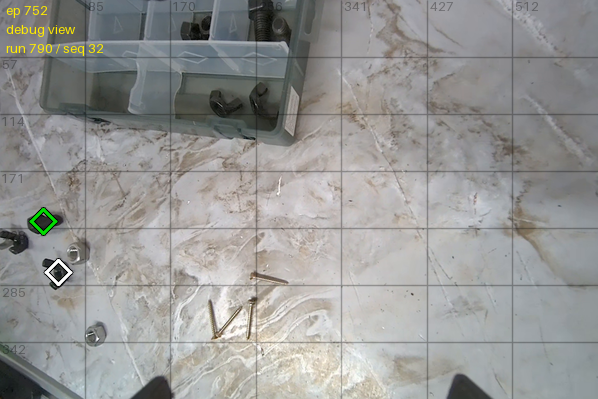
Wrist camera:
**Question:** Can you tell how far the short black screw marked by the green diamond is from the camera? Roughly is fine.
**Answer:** around 37 centimetres

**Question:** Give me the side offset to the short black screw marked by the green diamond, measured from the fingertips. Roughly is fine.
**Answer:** left: 34 centimetres

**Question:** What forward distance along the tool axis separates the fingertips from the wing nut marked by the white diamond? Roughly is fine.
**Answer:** around 25 centimetres

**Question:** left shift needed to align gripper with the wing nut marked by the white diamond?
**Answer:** yep

